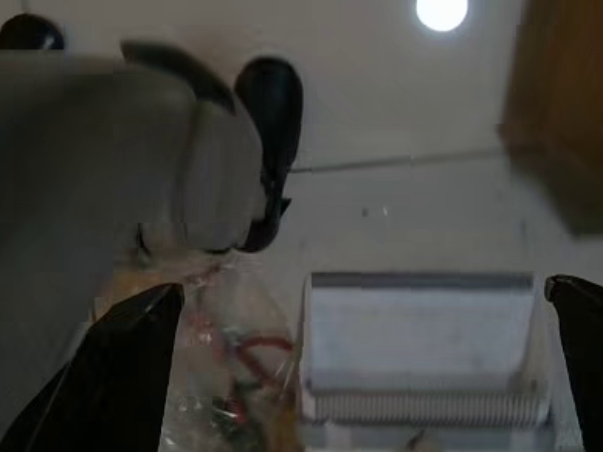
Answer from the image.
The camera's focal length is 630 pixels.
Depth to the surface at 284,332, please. 66.2 cm
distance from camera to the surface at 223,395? 68.9 cm
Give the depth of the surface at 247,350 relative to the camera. 67.4 cm
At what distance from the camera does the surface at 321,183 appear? 62.8 cm
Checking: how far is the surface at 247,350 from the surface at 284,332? 4.7 cm
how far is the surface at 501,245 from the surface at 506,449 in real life 20.9 cm
